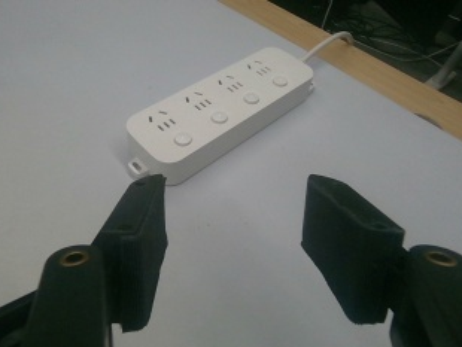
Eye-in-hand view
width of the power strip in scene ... 73 millimeters
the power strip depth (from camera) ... 280 millimeters
